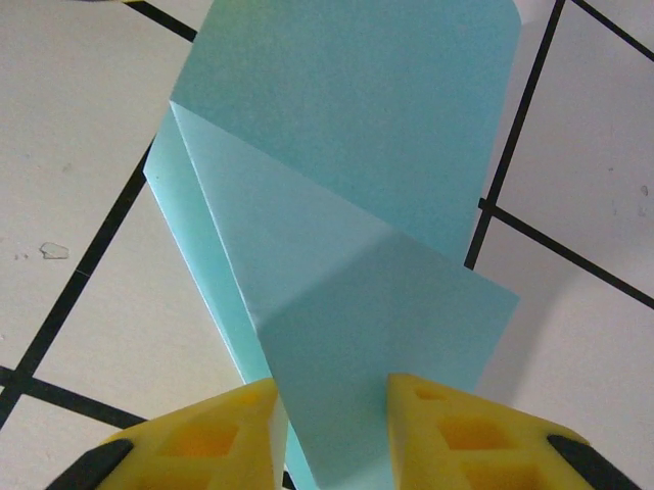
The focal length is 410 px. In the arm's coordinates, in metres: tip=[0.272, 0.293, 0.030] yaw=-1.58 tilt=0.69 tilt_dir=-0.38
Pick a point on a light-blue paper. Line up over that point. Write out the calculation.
Light-blue paper: at (343, 260)
Where the gripper would land: (335, 398)
Gap right in the picture ≈ -0.002 m
Gap up in the picture ≈ 0.030 m
Picture right, in the arm's axes = (cos(yaw), sin(yaw)) = (cos(-1.58), sin(-1.58)) = (-0.009, -1.000)
Picture up, in the arm's axes = (-sin(yaw), cos(yaw)) = (1.000, -0.009)
Move = gap right × picture right + gap up × picture up = -0.002 × (-0.009, -1.000) + 0.030 × (1.000, -0.009) = (0.030, 0.002) m
Goal = tip + move = (0.272, 0.293) + (0.030, 0.002) = (0.302, 0.295) m
Distance to move = √(0.030² + 0.002²) = 0.030 m
Lined up already (within 0.02 m)? 0.030 ≥ 0.02, so no
